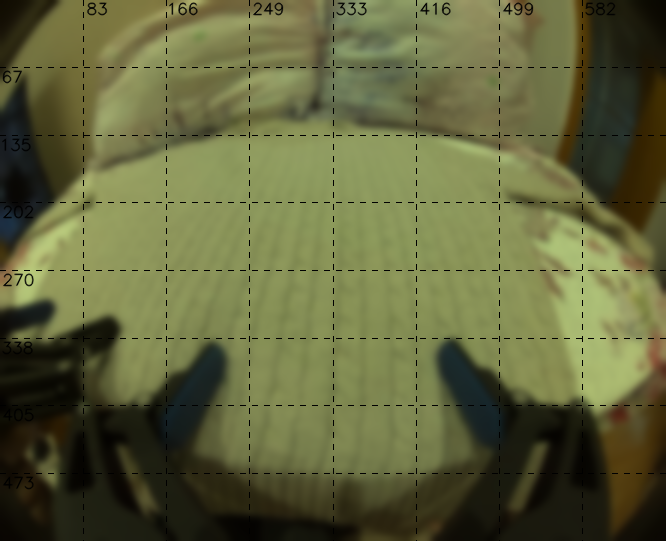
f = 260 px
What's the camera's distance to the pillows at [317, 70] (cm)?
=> The camera is 35.9 centimeters from the pillows at [317, 70].
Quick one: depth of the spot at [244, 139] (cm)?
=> Roughly 33.4 centimeters from the viewpoint.
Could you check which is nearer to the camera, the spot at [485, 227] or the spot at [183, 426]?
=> The spot at [183, 426] sits closer.
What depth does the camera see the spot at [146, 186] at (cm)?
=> Looks like 24.9 centimeters.
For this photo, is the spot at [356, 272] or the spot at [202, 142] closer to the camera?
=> Pretty sure it's the spot at [356, 272].
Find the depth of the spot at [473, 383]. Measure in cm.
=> 7.2 centimeters or so.
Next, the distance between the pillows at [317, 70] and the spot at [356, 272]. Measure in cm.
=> I'd say 42.4 centimeters.
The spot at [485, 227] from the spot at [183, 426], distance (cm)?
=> Close to 21.6 centimeters.
